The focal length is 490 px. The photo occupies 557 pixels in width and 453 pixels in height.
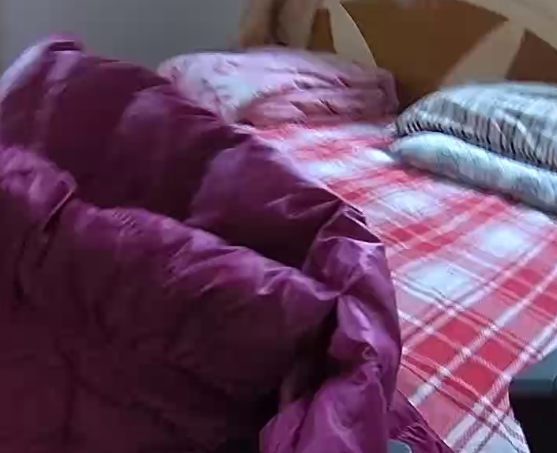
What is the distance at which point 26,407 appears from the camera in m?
0.117

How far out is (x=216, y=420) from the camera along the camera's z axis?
0.114m

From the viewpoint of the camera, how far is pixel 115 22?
208.7cm

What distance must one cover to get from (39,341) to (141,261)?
0.042 metres

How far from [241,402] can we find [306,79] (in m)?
1.147

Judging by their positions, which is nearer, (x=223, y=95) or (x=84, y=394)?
(x=84, y=394)

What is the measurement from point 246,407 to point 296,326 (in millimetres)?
28

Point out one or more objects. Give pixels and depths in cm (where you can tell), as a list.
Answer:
- red plaid bed (500, 269): 51.1 cm
- striped pillow (555, 150): 72.7 cm
- pink pillow (295, 83): 115.7 cm
- magenta quilted puffer jacket (50, 269)

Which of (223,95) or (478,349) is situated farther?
(223,95)

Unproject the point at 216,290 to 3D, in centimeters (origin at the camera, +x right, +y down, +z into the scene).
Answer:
(-1.4, 1.4, 10.5)

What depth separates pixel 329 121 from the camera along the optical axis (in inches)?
45.63

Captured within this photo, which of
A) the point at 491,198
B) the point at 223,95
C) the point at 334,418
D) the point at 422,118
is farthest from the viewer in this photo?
the point at 223,95

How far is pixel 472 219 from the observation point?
2.124ft

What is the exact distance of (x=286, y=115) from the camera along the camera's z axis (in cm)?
111.3

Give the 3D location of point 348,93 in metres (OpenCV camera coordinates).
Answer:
(0.176, -0.345, 1.221)

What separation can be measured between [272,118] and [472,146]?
463mm

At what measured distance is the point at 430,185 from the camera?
78.0 cm

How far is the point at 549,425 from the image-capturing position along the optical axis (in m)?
0.127
